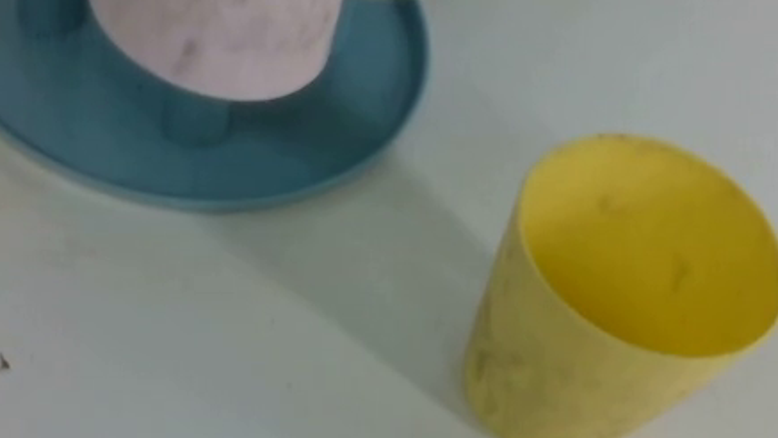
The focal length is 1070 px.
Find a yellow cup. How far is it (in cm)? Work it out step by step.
Pixel: (640, 275)
Edges: (466, 391), (735, 185)
Size in the image = √((735 - 466)² + (391 - 185)²) = 339 px
Real size ≈ 10.0 cm
Distance = focal length × real size / size in the image = 1070 × 10.0 / 339 = 31.6 cm
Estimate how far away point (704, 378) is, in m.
0.29
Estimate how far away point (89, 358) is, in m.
0.34
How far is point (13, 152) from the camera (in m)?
0.37
